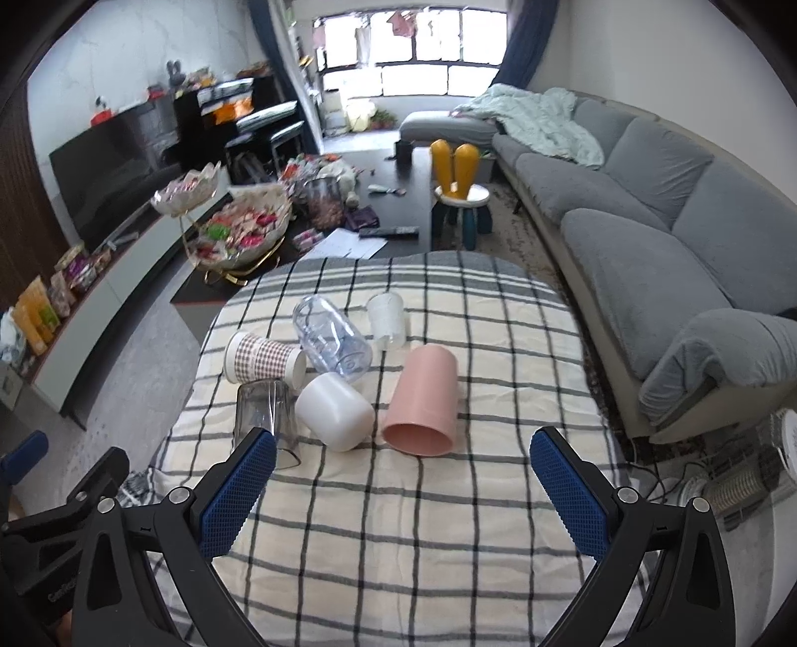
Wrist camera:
[request] what's the real distance the paper cup at [253, 358] to the pink cup at [430, 378]
[reply] Estimated: 8 in.
[request] 6.9 in wide hole, the white cup at [330, 407] pass or not
[reply] yes
[request] Before I go further, how long is the pink cup at [430, 378]?
[reply] Looks like 5 in.
[request] Is the width of the pink cup at [430, 378] above 3 in?
[reply] no
